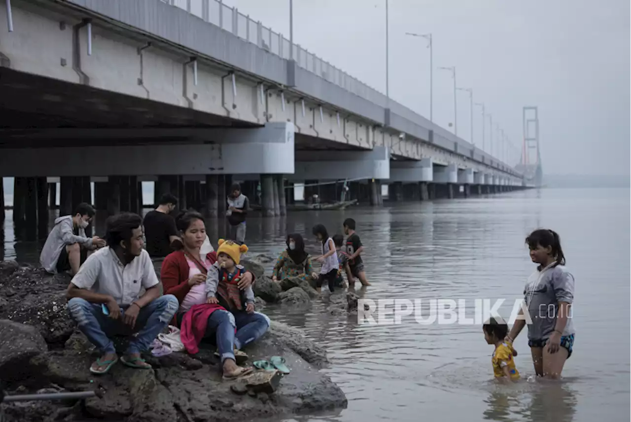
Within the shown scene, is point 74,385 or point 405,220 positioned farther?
point 405,220

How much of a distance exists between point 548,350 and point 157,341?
3.35m

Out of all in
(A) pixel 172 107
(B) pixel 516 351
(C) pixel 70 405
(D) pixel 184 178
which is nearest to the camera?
(C) pixel 70 405

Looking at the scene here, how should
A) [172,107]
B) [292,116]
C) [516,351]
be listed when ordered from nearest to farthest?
1. [516,351]
2. [172,107]
3. [292,116]

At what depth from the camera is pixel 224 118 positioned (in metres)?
35.3

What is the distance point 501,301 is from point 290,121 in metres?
29.5

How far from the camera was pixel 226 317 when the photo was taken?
8172mm

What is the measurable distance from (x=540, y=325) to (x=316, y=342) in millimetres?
3228

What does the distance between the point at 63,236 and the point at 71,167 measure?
103ft

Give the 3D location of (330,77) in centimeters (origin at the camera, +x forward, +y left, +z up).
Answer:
(4812, -74, 683)

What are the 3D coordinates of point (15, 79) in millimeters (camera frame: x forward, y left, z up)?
(21609, 6870, 3009)

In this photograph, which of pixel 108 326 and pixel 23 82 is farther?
pixel 23 82

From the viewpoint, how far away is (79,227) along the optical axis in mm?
13344

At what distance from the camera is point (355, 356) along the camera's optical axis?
389 inches

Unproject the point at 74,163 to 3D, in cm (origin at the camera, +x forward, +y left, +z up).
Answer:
(4297, 1097, 215)

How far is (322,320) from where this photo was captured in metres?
12.4

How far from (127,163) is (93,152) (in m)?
1.65

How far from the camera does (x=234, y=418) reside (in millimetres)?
7449

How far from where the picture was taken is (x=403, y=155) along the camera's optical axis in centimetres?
7588

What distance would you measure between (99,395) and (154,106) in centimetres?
2278

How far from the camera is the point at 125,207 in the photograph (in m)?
51.5

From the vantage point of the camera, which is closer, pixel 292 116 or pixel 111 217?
pixel 111 217

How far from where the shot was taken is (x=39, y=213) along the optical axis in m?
45.7
